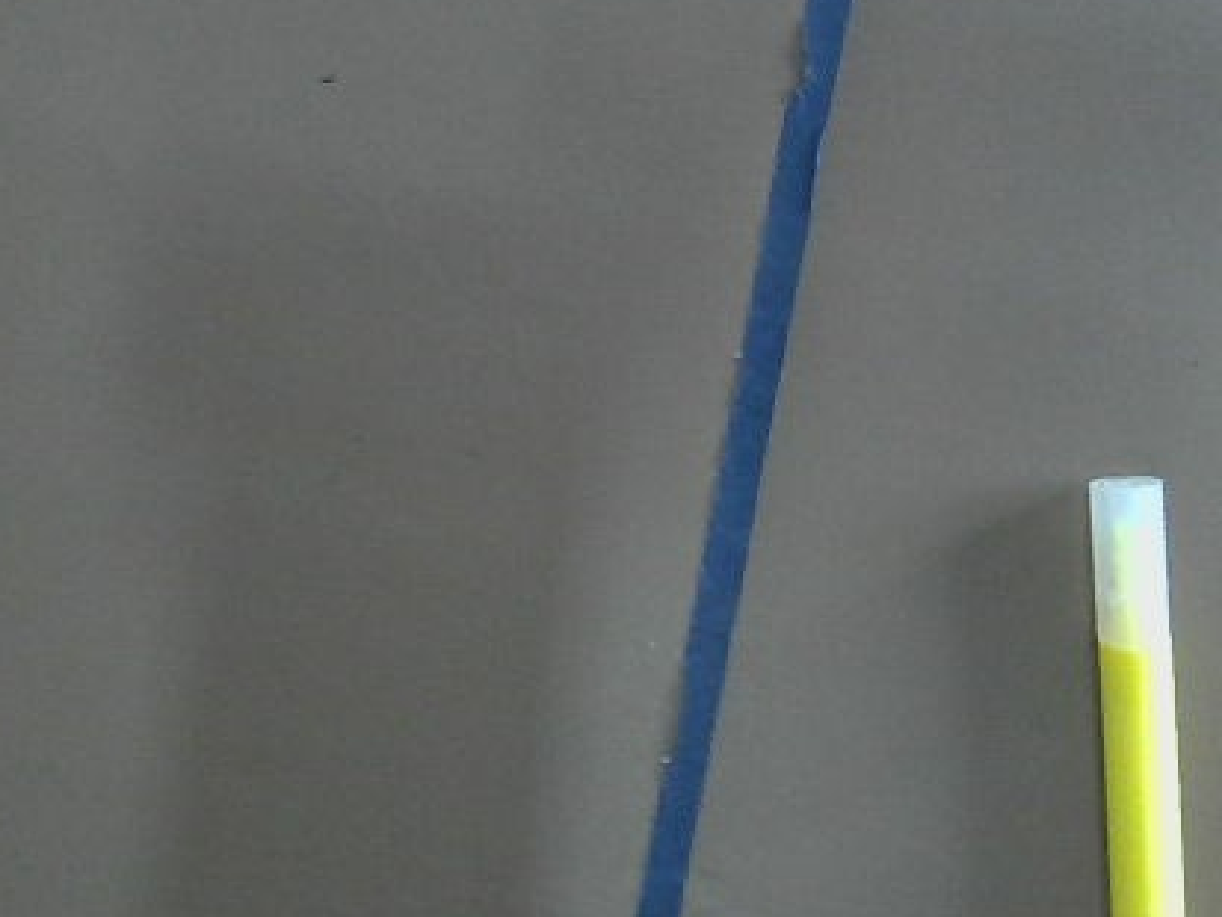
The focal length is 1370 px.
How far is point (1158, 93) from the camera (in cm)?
30.5
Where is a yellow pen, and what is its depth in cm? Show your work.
Position in the image: (1143, 785)
Edges: (1102, 751), (1175, 748)
Apparent size = √((1175 - 1102)² + (751 - 748)²) = 73 px
Real size ≈ 1.6 cm
Depth = focal length × real size / apparent size = 1370 × 1.6 / 73 = 30.0 cm
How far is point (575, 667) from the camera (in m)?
0.32
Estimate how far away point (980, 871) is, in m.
0.31
